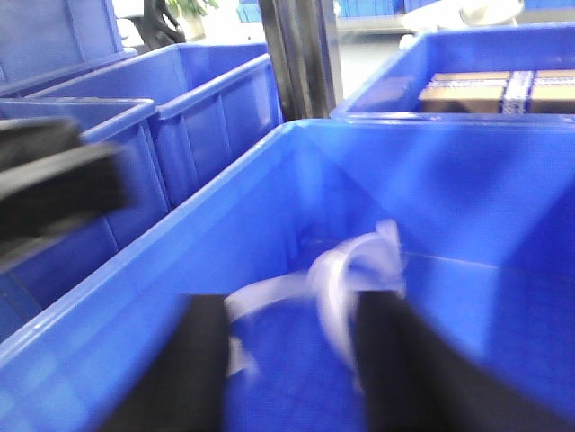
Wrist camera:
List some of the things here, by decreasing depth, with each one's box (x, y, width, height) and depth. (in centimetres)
1. blue plastic bin: [0, 0, 136, 97], 94.8 cm
2. blue plastic bin: [35, 44, 247, 163], 70.0 cm
3. blue plastic bin: [332, 23, 243, 99], 68.3 cm
4. brown cardboard box: [420, 70, 155, 43], 67.6 cm
5. blue plastic bin: [0, 99, 168, 222], 49.2 cm
6. blue plastic bin: [0, 121, 575, 311], 44.6 cm

